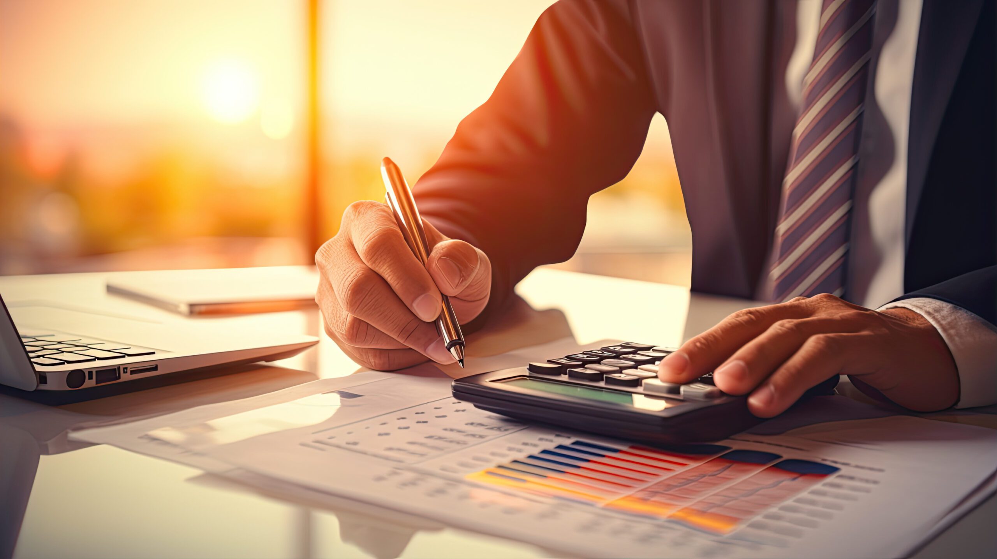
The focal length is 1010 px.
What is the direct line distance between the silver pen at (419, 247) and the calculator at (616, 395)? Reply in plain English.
The distance is about 18.3 cm.
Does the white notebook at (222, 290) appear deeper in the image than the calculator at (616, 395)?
Yes
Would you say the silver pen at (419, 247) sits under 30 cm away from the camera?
No
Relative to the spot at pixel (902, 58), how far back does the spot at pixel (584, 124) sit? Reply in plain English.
27.4 cm, approximately.
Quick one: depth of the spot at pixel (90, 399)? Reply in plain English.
47.6 cm.
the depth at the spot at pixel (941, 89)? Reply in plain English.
The camera is 66.2 cm from the spot at pixel (941, 89).
